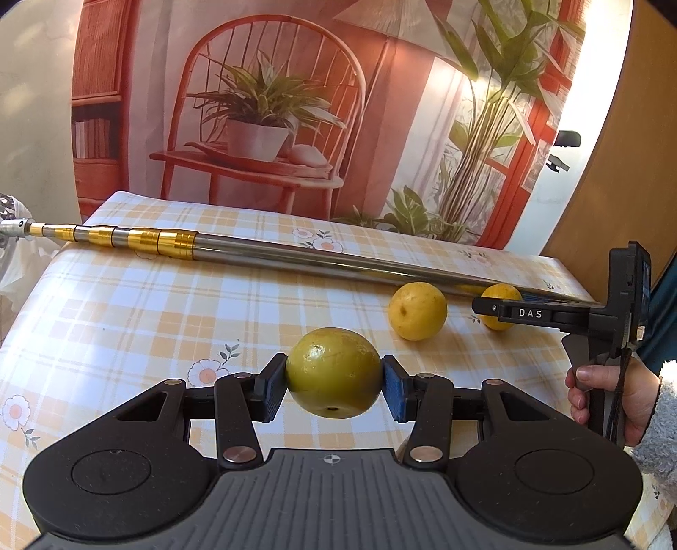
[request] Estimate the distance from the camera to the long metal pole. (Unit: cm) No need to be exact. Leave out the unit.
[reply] 29
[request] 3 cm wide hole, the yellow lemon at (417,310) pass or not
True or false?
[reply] false
